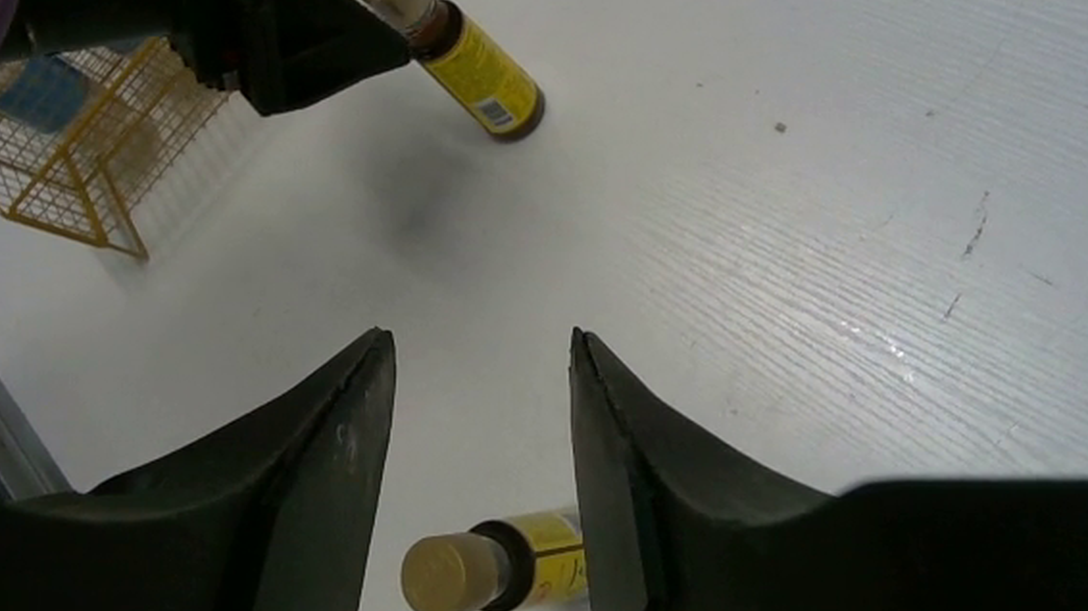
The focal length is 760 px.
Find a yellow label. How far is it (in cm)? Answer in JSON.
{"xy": [477, 70], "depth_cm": 42.1}
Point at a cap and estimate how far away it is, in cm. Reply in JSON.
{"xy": [450, 573], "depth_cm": 27.0}
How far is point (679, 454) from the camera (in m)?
0.086
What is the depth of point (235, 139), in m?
0.608
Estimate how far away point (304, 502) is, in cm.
8.5
